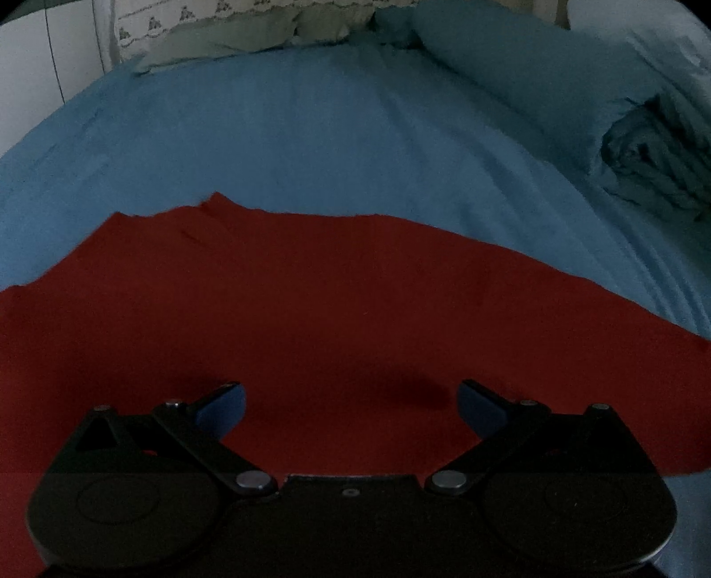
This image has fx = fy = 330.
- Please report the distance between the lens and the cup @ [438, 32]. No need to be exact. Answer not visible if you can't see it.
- not visible
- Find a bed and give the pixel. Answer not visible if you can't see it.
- [289, 133]
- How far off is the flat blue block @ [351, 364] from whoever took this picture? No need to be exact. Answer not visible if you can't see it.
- not visible
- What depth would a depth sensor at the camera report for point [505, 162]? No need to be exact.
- 27 cm
